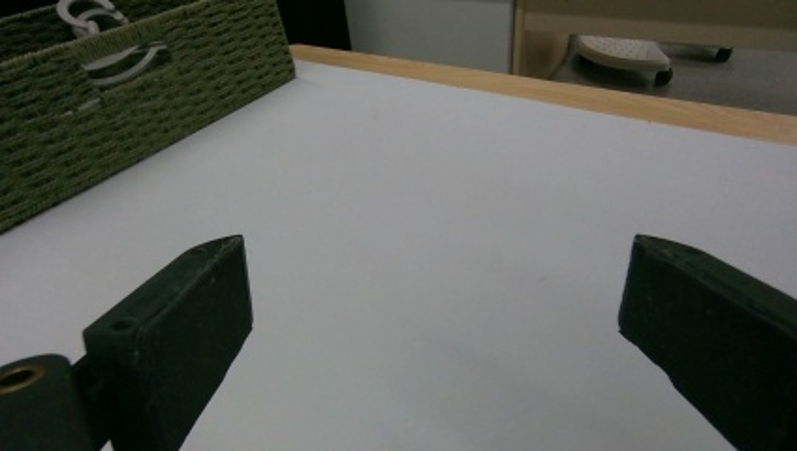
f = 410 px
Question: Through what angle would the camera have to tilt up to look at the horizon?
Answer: 42 degrees.

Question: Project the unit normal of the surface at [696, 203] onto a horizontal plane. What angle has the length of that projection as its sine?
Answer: 0 degrees.

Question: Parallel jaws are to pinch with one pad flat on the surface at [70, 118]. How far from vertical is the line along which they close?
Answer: 85 degrees.

